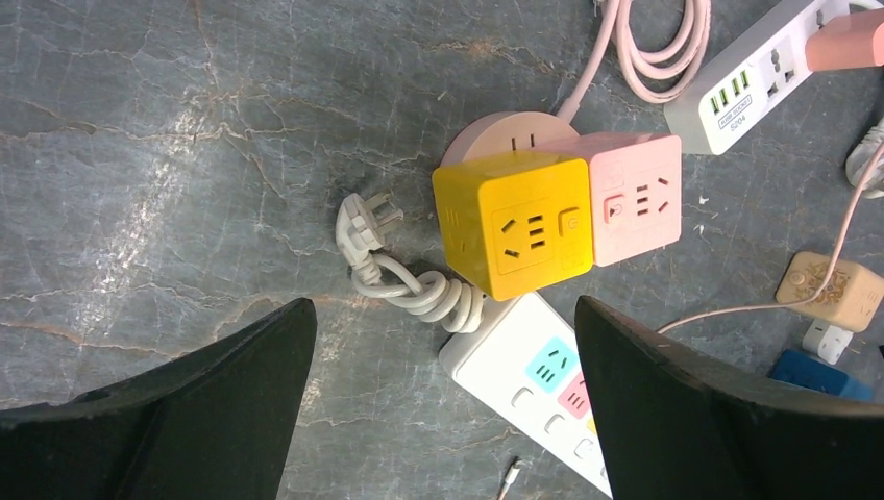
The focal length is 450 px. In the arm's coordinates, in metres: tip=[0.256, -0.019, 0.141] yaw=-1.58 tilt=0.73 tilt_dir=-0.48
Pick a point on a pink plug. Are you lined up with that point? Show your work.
Pink plug: pixel (845, 47)
Where the gripper would land, going straight down: (372, 243)
Offset right in the image ≈ 0.329 m
Offset up in the image ≈ 0.114 m
Image right, in the arm's axes = (cos(yaw), sin(yaw)) = (cos(-1.58), sin(-1.58)) = (-0.009, -1.000)
Image up, in the arm's axes = (-sin(yaw), cos(yaw)) = (1.000, -0.009)
Move = offset right × image right + offset up × image up = 0.329 × (-0.009, -1.000) + 0.114 × (1.000, -0.009) = (0.111, -0.330) m
Target = tip + move = (0.256, -0.019) + (0.111, -0.330) = (0.367, -0.349) m
Length of the move = √(0.111² + (-0.330)²) = 0.348 m
Lined up (within 0.02 m)? 0.348 ≥ 0.02, so no
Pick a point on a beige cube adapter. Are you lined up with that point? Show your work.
Beige cube adapter: pixel (845, 306)
Where the gripper would land, going straight down: (372, 243)
Offset right in the image ≈ 0.412 m
Offset up in the image ≈ -0.091 m
Image right, in the arm's axes = (cos(yaw), sin(yaw)) = (cos(-1.58), sin(-1.58)) = (-0.009, -1.000)
Image up, in the arm's axes = (-sin(yaw), cos(yaw)) = (1.000, -0.009)
Move = offset right × image right + offset up × image up = 0.412 × (-0.009, -1.000) + (-0.091) × (1.000, -0.009) = (-0.095, -0.411) m
Target = tip + move = (0.256, -0.019) + (-0.095, -0.411) = (0.161, -0.430) m
Length of the move = √((-0.095)² + (-0.411)²) = 0.422 m
Lined up (within 0.02 m)? 0.422 ≥ 0.02, so no
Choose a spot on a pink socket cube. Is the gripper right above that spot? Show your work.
Pink socket cube: pixel (634, 160)
Where the gripper would land, going straight down: (372, 243)
Offset right in the image ≈ 0.120 m
Offset up in the image ≈ 0.043 m
Image right, in the arm's axes = (cos(yaw), sin(yaw)) = (cos(-1.58), sin(-1.58)) = (-0.009, -1.000)
Image up, in the arm's axes = (-sin(yaw), cos(yaw)) = (1.000, -0.009)
Move = offset right × image right + offset up × image up = 0.120 × (-0.009, -1.000) + 0.043 × (1.000, -0.009) = (0.042, -0.120) m
Target = tip + move = (0.256, -0.019) + (0.042, -0.120) = (0.298, -0.139) m
Length of the move = √(0.042² + (-0.120)²) = 0.127 m
Lined up (within 0.02 m)? 0.127 ≥ 0.02, so no
